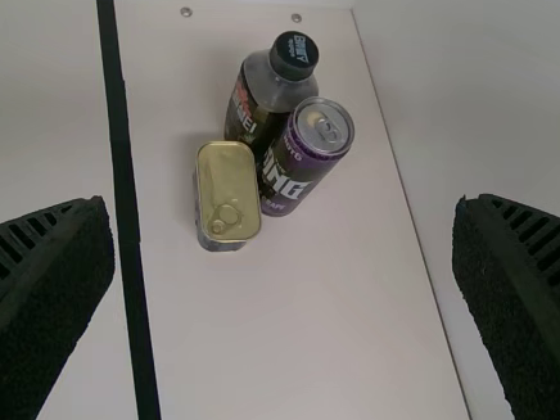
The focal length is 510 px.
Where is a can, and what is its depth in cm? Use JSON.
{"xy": [316, 136], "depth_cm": 41.0}
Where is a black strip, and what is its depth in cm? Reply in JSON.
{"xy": [140, 376], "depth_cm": 43.0}
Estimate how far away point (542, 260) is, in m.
0.088
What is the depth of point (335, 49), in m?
0.656
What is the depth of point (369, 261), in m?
0.551
